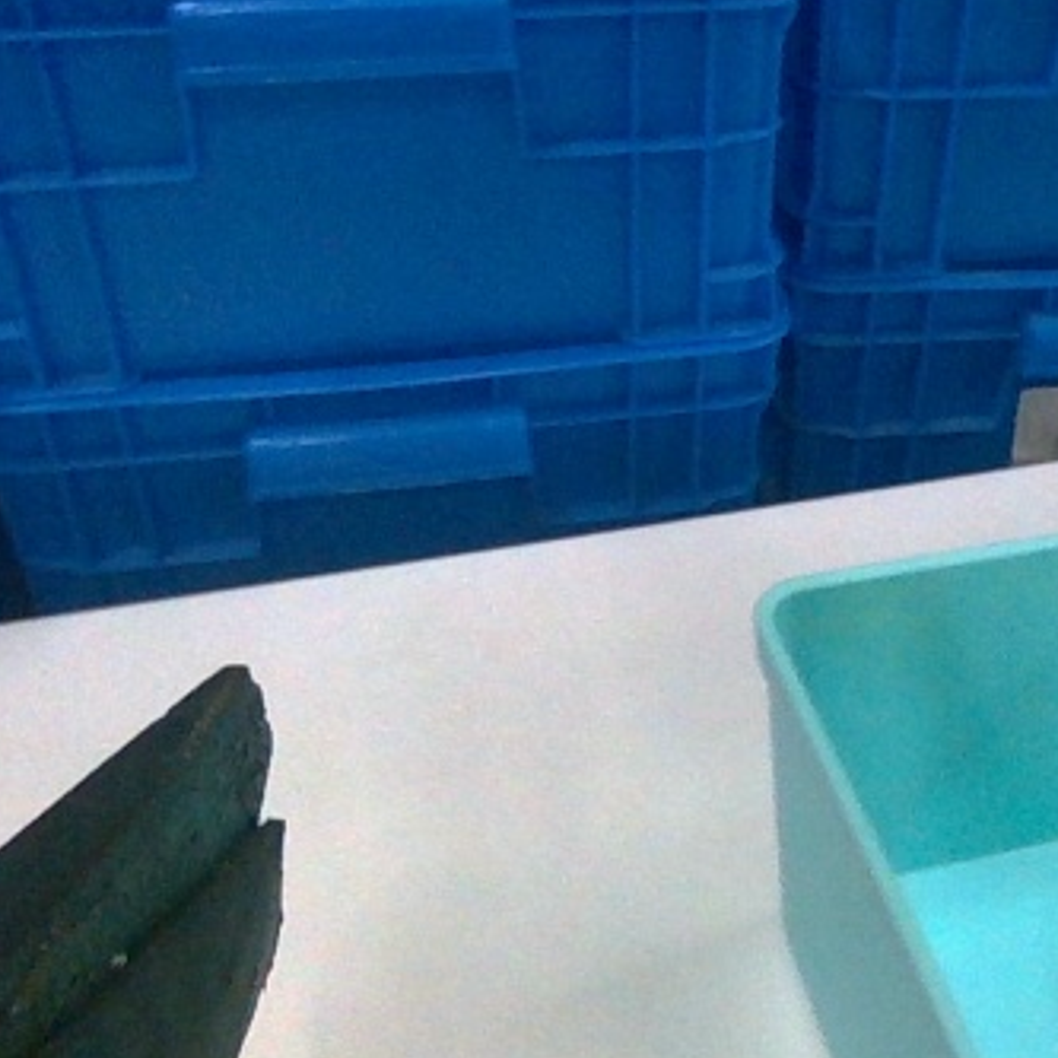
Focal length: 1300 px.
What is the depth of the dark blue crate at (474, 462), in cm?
49.5
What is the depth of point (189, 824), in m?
0.085
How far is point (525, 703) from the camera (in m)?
0.409
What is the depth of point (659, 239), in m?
0.478
